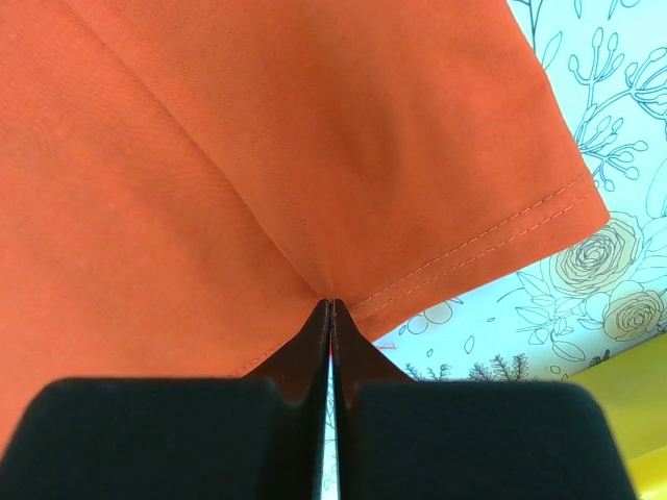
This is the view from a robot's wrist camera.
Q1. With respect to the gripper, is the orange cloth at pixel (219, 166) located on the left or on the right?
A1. Left

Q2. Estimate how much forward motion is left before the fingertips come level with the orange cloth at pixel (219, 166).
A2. 26 mm

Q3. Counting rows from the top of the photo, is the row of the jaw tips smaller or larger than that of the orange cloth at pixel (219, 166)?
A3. Larger

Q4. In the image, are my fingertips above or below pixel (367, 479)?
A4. Above

